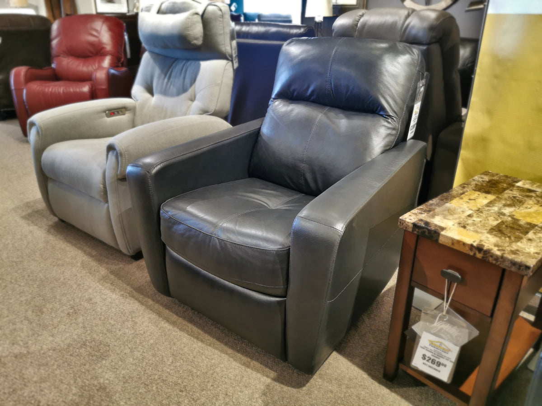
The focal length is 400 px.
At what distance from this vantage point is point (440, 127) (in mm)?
1863

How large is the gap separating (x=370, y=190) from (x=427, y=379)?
0.57 m

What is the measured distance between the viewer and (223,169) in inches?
63.4

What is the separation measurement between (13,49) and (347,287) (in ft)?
13.7

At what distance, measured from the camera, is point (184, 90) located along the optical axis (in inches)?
84.7

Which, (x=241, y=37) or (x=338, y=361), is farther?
(x=241, y=37)

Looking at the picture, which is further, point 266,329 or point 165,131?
point 165,131

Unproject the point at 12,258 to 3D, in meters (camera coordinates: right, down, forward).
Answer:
(-1.20, 0.26, 1.87)

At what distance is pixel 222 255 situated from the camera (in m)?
1.20

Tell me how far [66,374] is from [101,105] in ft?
4.52

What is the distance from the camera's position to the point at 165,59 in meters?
2.27

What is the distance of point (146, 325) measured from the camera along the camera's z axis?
147cm

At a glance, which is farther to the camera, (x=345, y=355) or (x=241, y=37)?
(x=241, y=37)

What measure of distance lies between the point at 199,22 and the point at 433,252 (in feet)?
5.20

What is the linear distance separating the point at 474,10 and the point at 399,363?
8.85ft

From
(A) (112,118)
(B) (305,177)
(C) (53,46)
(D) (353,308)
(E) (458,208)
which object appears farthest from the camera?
(C) (53,46)

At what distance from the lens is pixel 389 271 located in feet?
5.09

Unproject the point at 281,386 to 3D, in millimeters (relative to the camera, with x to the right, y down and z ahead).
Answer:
(31, 561, 1229)

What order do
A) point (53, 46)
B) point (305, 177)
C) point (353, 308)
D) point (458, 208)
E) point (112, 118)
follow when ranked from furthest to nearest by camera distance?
1. point (53, 46)
2. point (112, 118)
3. point (305, 177)
4. point (353, 308)
5. point (458, 208)

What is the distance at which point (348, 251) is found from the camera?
3.47 ft

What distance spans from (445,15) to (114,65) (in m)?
2.73

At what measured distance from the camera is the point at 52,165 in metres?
1.90

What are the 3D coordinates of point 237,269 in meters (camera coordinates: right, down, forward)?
(-0.10, 0.20, 1.19)
